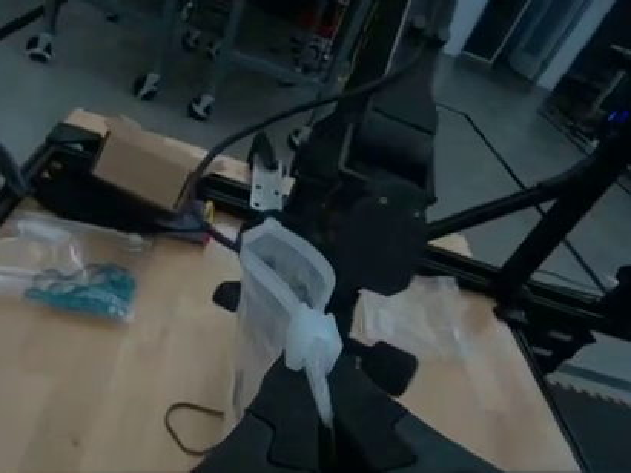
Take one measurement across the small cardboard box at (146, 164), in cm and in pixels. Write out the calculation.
Actual span ≈ 9.6 cm
Edges: (105, 143), (183, 183)
Span in pixels = √((183 − 105)² + (183 − 143)²) = 88 px
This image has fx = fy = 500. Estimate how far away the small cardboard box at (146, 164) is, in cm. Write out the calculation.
Depth = focal length × actual span / span in pixels = 500 × 9.6 / 88 = 54.5 cm
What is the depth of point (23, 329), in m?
0.464
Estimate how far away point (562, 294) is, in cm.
88.0
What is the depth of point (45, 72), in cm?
251.1
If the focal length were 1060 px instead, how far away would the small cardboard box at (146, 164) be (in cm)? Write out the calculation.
Depth = focal length × actual span / span in pixels = 1060 × 9.6 / 88 = 115.6 cm
